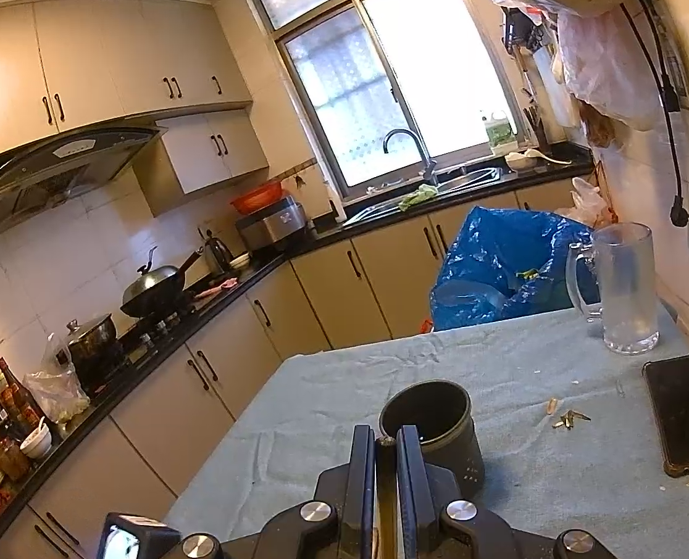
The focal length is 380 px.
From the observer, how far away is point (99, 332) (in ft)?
3.690

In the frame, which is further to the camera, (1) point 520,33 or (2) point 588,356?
(1) point 520,33

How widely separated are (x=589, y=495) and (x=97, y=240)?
1919mm

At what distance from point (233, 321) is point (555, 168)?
1.382m

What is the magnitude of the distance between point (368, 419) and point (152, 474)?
90.3 cm

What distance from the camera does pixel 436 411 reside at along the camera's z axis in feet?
1.081

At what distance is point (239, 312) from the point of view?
1506mm

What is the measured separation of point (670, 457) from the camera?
0.213m

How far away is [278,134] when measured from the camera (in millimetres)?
2200

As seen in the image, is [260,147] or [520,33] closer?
[520,33]

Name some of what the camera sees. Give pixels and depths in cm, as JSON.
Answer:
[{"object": "blue bag", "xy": [501, 266], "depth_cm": 81.0}]

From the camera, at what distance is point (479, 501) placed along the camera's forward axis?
0.292 meters

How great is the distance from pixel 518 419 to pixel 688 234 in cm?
49.8

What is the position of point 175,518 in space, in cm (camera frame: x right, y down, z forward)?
(-25.2, 32.6, 42.2)

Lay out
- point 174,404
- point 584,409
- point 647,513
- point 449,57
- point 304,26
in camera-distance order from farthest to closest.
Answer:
point 304,26 → point 449,57 → point 174,404 → point 584,409 → point 647,513

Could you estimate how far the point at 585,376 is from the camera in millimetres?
377

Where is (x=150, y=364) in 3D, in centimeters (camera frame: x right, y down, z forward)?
(-63.5, 25.3, 109.4)

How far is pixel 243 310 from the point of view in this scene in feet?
5.016
